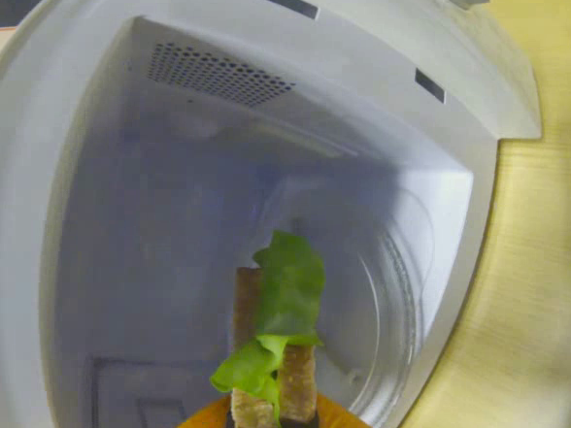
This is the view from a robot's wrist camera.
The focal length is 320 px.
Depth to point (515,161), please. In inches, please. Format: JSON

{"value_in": 7.2}

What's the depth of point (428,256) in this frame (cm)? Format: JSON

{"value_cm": 17.4}

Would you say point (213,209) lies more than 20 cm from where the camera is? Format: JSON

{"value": true}

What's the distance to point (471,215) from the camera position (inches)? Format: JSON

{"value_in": 6.5}

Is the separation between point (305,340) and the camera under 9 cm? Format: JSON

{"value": false}

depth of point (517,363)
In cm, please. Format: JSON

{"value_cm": 13.7}

